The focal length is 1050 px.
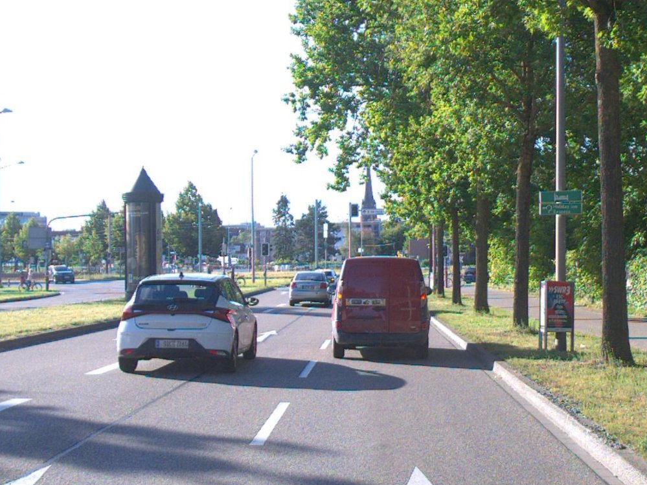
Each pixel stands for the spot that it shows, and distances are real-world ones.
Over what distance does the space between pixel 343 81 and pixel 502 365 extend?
847 inches

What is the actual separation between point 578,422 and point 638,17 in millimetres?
6830

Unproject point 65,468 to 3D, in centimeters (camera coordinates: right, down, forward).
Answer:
(-200, 167, 822)

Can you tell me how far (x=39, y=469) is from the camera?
319 inches

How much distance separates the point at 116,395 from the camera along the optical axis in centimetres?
1302

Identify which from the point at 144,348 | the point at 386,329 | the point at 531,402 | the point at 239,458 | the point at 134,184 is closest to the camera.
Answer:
the point at 239,458

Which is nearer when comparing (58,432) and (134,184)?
(58,432)

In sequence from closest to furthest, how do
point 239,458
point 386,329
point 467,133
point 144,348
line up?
1. point 239,458
2. point 144,348
3. point 386,329
4. point 467,133

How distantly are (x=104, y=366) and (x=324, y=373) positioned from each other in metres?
3.78

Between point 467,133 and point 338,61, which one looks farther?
point 338,61

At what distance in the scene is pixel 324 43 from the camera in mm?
31801

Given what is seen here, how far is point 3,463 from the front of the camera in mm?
8410

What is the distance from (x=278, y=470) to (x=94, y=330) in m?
19.4

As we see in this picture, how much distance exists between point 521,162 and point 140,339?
39.7 feet

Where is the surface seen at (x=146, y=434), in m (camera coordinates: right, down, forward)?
(-1.65, 1.72, 9.87)

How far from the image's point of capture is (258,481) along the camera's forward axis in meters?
7.77

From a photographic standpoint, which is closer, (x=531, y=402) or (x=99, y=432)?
(x=99, y=432)

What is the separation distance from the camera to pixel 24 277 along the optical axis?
78920 mm

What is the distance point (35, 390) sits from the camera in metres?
13.5

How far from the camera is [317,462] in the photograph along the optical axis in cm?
851

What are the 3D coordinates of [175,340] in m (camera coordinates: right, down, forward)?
(-2.06, 1.31, 14.79)

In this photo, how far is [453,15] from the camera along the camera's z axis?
40.4 feet

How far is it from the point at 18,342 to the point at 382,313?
7.82 m
